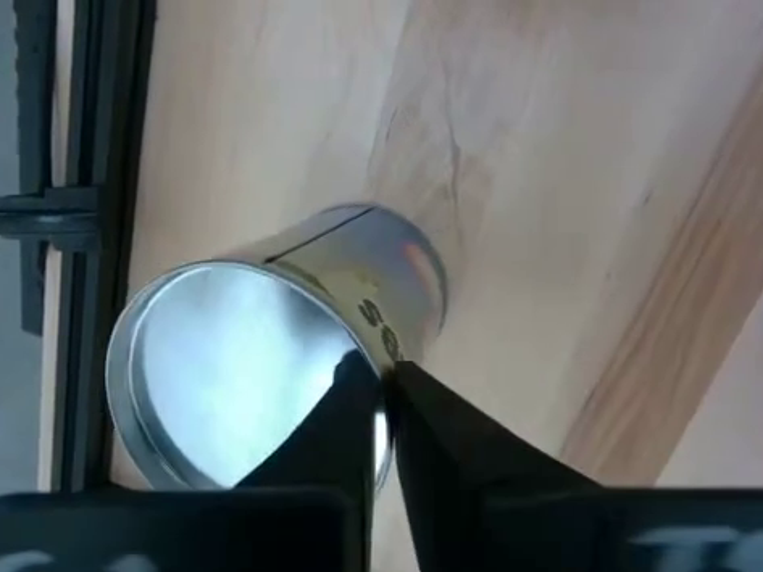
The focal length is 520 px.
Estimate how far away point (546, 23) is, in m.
0.156
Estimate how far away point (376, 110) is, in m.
0.178
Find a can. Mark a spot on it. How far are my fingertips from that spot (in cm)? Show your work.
Where the fingertips would meet: pixel (382, 386), depth ≈ 11.0 cm
Can: pixel (237, 331), depth ≈ 12.5 cm
Ahead = object depth − fingertip depth = 12.5 − 11.0 = 1.5 cm
Right of the fingertips ≈ -3.3 cm
Down from the fingertips ≈ -1.0 cm
Straight-line distance = √(ahead² + right² + down²) = √(1.5² + (-3.3)² + (-1.0)²) = 3.8 cm
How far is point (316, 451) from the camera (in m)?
0.067
